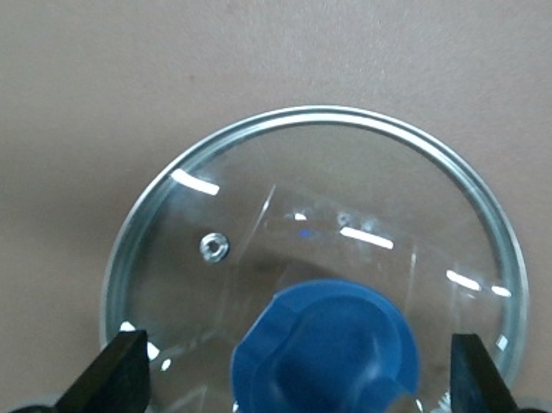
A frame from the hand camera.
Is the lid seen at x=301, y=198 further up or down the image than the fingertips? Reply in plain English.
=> The lid seen at x=301, y=198 is further up in the image.
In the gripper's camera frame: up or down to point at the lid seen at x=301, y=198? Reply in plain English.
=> In the picture, up.
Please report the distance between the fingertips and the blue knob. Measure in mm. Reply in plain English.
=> 15mm away.
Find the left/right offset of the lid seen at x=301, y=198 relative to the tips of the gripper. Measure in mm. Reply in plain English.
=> Roughly 4mm left for the lid seen at x=301, y=198.
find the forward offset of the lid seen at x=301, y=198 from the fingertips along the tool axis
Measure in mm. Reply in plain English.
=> About 61mm along the axis.
